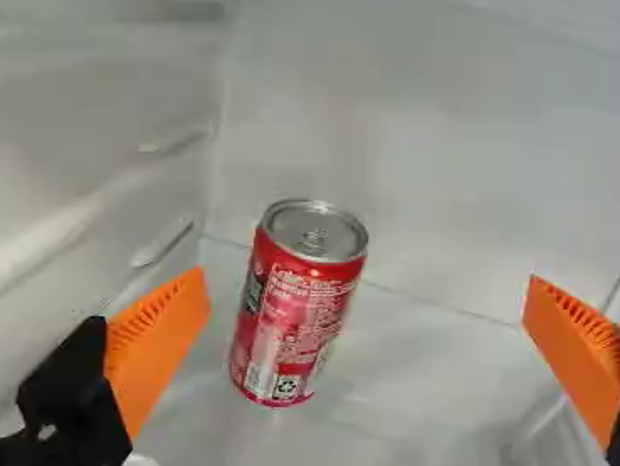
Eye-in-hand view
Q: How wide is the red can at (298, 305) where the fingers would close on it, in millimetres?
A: 52 millimeters.
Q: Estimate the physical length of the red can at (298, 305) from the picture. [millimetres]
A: 114 millimeters.
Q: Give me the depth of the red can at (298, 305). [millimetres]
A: 190 millimeters.
